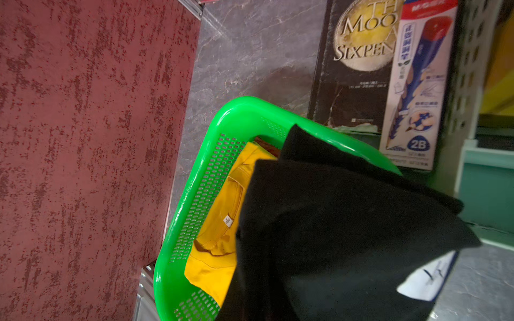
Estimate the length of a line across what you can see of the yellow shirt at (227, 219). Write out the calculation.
Actual size ≈ 26.8 cm
Edge pixels: (202, 289), (255, 143)
Apparent size = sqrt((255 - 202)^2 + (289 - 143)^2) = 155 px
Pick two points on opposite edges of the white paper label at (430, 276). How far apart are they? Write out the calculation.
Actual size ≈ 4.5 cm
Edge pixels: (410, 297), (454, 254)
Apparent size = sqrt((454 - 410)^2 + (297 - 254)^2) = 62 px
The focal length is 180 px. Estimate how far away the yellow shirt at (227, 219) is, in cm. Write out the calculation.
Depth = focal length * actual size / apparent size = 180 * 26.8 / 155 = 31.1 cm
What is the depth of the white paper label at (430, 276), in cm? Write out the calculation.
Depth = focal length * actual size / apparent size = 180 * 4.5 / 62 = 13.1 cm
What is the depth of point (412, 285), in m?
0.137
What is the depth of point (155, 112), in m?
0.485
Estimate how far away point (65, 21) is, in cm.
32.4
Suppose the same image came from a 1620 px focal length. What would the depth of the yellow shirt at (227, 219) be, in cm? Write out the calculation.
Depth = focal length * actual size / apparent size = 1620 * 26.8 / 155 = 280.1 cm
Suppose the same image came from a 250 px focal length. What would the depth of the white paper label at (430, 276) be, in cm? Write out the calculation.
Depth = focal length * actual size / apparent size = 250 * 4.5 / 62 = 18.1 cm
